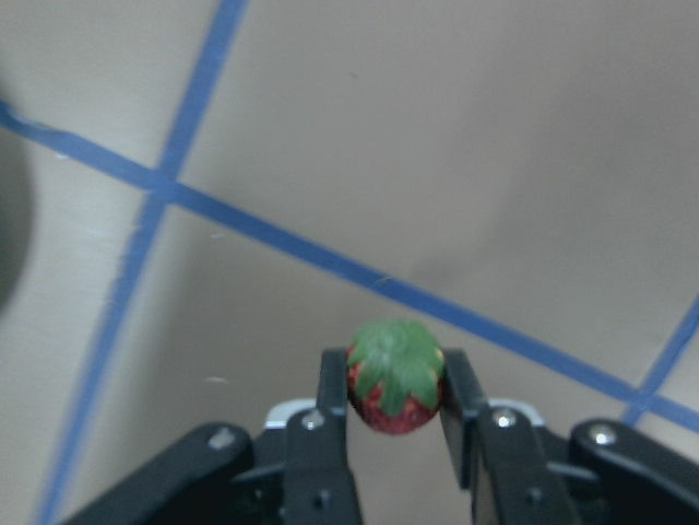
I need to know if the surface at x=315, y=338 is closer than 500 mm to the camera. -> Yes
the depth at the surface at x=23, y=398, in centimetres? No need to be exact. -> 23 cm.
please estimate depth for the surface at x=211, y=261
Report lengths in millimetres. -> It's about 219 mm away.
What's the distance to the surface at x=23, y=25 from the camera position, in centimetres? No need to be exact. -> I'd estimate 19 cm.
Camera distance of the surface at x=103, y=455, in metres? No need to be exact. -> It's about 0.24 m away.
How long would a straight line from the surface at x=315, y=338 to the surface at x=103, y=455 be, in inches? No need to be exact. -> Straight line: 5 in.
